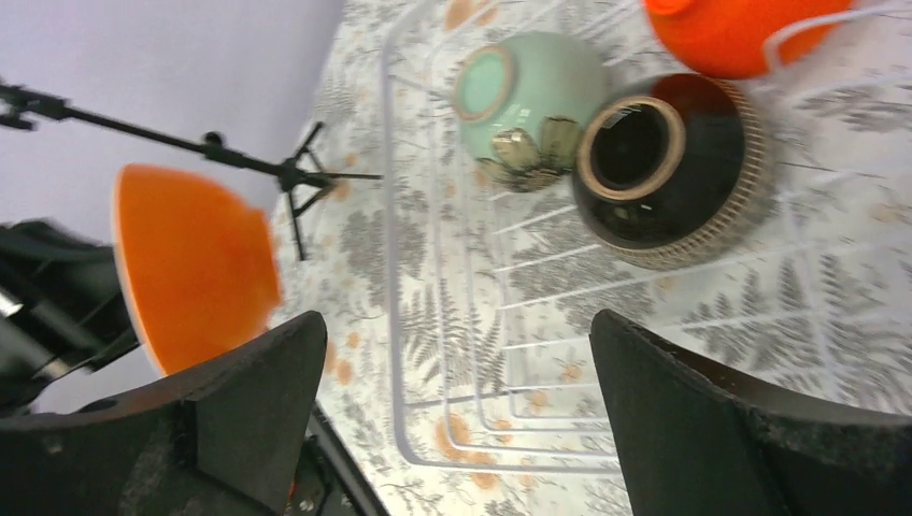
Q1. Which side of the fingers is the brown bowl @ (661, 172) on, and how far over? (in centimetres) Reply in plain English.
A1. Probably 9.7 centimetres right.

Q2. What's the approach-axis offset to the brown bowl @ (661, 172) from the fingertips? (in centimetres) Reply in plain English.
A2. Around 9.4 centimetres forward.

